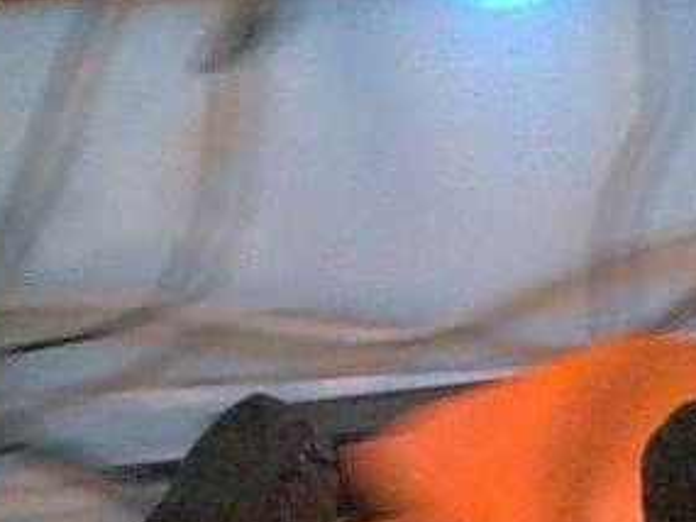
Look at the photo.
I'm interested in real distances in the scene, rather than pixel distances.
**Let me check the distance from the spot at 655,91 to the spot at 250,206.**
Somewhere around 16.9 centimeters.

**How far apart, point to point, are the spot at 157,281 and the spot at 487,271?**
About 13.7 centimeters apart.

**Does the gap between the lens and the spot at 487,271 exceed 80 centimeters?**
No.

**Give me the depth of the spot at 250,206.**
41.3 centimeters or so.

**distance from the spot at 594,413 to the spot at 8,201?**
25.2 centimeters or so.

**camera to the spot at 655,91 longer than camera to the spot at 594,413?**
Yes.

